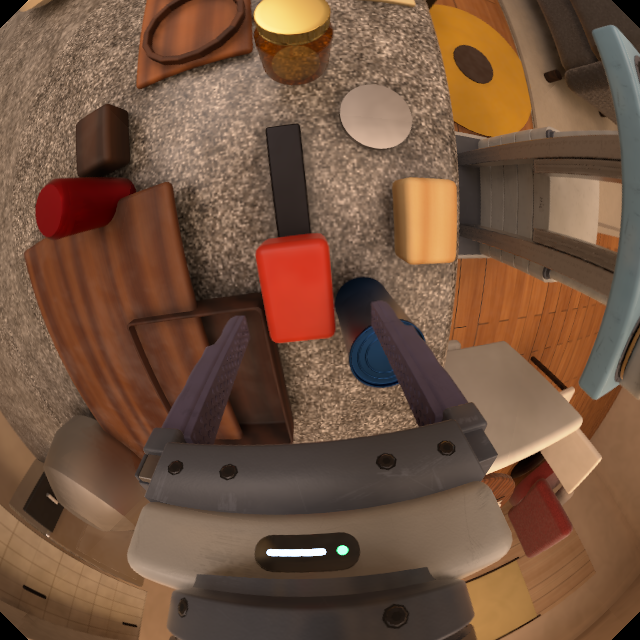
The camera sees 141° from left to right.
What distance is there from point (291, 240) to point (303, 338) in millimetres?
85

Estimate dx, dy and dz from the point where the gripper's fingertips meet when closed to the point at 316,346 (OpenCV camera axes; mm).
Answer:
(3, 35, 172)

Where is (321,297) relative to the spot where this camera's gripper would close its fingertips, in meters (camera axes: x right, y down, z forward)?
(0.008, -0.018, 0.045)

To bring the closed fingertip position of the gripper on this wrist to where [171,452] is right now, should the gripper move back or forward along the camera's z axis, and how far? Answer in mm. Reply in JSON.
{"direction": "back", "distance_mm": 112}

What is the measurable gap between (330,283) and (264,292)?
0.055m

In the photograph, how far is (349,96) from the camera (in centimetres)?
20.3

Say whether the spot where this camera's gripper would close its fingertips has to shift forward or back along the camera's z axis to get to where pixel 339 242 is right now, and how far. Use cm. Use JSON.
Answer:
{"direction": "forward", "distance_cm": 11.6}

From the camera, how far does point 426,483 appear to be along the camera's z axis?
0.045 meters

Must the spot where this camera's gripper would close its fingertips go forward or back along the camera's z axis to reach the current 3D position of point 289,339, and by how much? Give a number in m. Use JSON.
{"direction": "forward", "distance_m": 0.061}

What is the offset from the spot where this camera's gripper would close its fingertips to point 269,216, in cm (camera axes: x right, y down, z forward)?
(-4.8, -11.3, 9.9)

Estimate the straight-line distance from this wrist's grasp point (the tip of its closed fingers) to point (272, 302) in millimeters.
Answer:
57

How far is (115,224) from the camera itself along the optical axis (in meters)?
0.216

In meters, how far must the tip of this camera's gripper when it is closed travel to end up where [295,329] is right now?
0.059

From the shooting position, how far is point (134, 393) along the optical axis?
318mm

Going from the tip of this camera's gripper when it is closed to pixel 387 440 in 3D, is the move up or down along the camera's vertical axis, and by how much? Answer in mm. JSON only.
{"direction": "down", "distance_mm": 29}

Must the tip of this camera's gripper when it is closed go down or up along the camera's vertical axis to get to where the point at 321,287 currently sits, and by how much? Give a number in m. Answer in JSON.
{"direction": "up", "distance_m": 0.026}

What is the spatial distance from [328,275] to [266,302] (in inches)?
2.20

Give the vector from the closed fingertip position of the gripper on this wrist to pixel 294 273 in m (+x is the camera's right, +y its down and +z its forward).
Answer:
(-0.013, -0.037, 0.035)

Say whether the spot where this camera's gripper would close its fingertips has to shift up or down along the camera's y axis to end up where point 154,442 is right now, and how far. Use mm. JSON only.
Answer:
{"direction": "down", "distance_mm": 40}

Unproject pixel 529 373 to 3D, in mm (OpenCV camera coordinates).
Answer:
(687, 175, 650)
